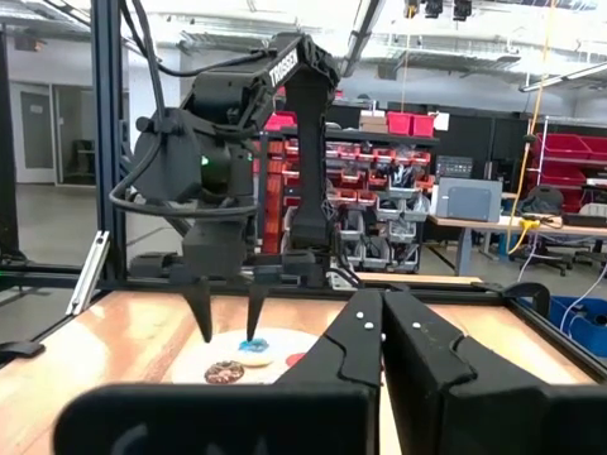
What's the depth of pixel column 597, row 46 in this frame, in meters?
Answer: 4.450
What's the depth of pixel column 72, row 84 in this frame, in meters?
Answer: 5.008
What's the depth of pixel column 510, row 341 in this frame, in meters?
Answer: 0.604
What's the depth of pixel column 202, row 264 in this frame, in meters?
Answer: 0.361
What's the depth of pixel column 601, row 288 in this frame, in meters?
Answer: 3.257
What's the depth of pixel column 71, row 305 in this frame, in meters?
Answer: 0.675
